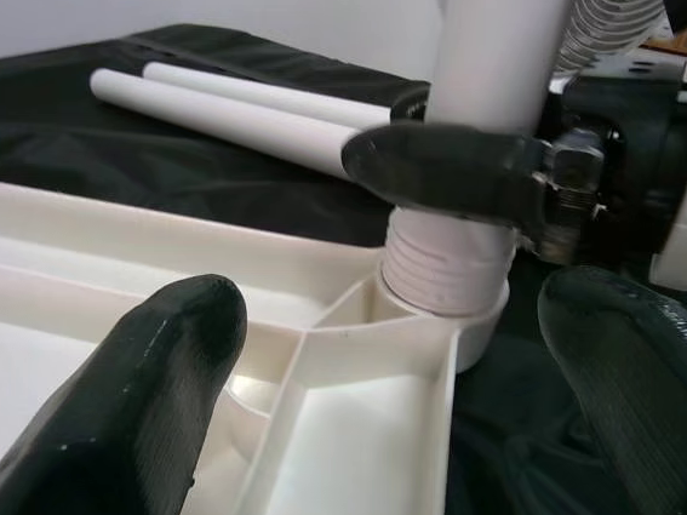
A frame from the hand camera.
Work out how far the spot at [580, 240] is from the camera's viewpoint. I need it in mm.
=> 129
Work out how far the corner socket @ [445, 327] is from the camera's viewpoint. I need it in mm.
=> 185
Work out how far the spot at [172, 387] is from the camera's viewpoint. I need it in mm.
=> 68
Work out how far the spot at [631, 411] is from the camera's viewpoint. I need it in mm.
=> 70
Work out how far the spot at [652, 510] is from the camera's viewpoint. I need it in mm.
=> 66
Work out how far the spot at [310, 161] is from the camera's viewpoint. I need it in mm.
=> 320
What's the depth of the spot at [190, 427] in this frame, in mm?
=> 77
